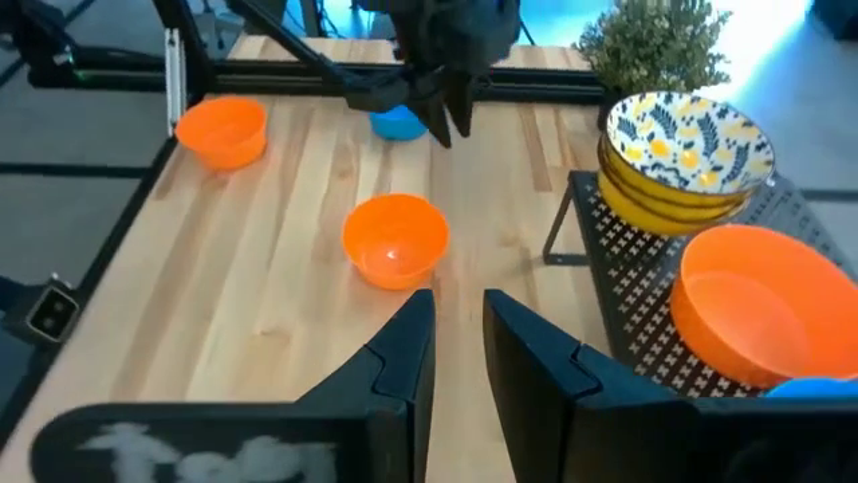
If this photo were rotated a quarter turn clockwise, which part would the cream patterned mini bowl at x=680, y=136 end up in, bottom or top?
bottom

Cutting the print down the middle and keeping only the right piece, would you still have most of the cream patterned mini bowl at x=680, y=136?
yes

